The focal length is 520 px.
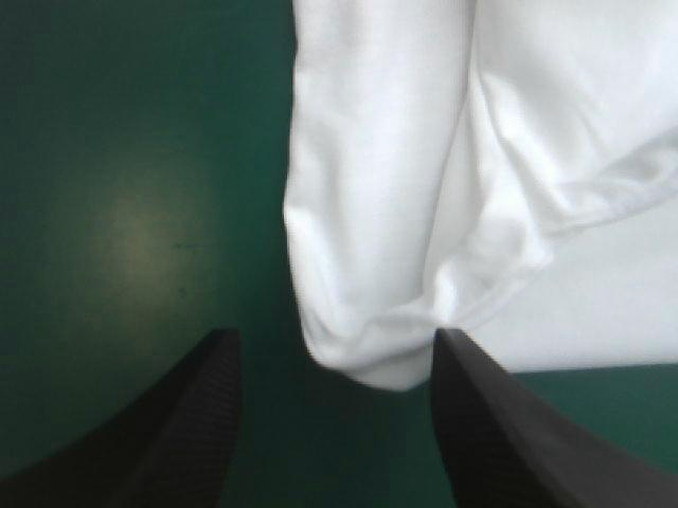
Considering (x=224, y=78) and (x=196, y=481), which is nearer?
(x=196, y=481)

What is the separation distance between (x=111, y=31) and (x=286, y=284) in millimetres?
88

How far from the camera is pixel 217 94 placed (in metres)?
0.151

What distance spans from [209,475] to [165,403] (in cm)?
2.1

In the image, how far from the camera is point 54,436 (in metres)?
0.161

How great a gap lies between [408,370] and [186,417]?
81 mm

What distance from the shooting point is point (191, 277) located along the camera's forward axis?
6.10 inches

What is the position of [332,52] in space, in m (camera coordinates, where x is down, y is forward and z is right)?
(-0.049, 0.147, -0.001)

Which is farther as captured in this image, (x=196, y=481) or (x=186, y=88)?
(x=186, y=88)

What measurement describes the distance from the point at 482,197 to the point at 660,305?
60mm

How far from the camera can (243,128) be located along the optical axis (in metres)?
0.151

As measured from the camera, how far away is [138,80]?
15.2cm

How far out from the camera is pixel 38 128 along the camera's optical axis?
154 mm

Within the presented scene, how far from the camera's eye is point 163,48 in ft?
0.495

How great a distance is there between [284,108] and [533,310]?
0.299 ft

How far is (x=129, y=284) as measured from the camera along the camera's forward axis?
0.156 metres

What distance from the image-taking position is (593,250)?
14.8 cm

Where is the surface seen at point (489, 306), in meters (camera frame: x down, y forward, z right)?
(0.021, 0.142, 0.042)

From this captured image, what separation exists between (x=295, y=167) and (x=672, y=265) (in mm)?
109

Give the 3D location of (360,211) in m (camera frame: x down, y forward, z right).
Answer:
(-0.005, 0.149, 0.007)
